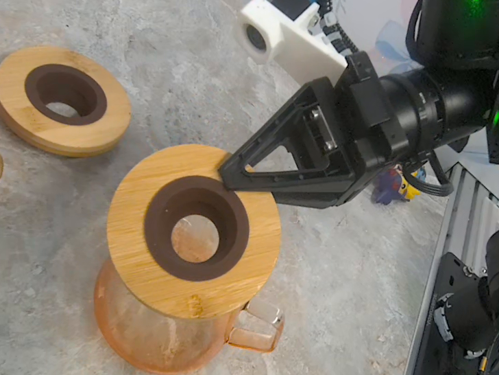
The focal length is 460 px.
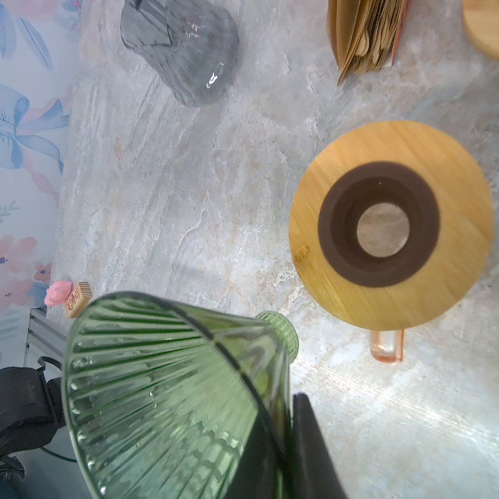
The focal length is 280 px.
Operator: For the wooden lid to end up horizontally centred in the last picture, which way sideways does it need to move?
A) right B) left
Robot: B
